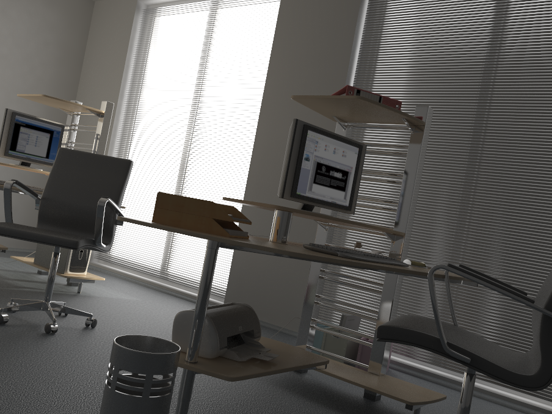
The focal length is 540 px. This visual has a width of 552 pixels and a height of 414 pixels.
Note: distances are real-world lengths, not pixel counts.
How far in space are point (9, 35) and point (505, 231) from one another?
5.15 m

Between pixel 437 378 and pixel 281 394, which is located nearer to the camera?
pixel 281 394

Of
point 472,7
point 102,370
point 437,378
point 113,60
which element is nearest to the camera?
point 102,370

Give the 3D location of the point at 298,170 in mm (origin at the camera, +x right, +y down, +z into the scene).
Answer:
(107, -172, 2531)

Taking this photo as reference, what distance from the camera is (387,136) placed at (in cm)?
398

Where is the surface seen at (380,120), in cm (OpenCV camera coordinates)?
(56, -46, 290)

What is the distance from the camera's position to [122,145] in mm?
5937

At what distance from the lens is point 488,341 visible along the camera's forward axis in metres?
2.09

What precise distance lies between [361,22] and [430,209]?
1.60 meters

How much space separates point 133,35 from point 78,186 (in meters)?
3.07

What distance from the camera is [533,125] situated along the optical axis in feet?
11.1

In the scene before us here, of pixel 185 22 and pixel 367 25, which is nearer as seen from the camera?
pixel 367 25

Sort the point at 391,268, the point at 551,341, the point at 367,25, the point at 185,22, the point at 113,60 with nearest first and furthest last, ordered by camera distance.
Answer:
the point at 551,341, the point at 391,268, the point at 367,25, the point at 185,22, the point at 113,60

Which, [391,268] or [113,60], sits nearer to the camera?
[391,268]

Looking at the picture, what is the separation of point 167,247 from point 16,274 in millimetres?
1323

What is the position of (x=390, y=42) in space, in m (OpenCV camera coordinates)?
(0.86, -1.23, 4.07)

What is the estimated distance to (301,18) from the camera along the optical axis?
4521mm

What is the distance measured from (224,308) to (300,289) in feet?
6.65

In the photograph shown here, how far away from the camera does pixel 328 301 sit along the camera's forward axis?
4086mm

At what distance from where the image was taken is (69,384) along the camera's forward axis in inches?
88.1

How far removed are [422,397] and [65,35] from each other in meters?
5.52

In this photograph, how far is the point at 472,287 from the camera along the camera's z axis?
3.48m

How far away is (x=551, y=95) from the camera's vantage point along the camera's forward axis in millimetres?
3363
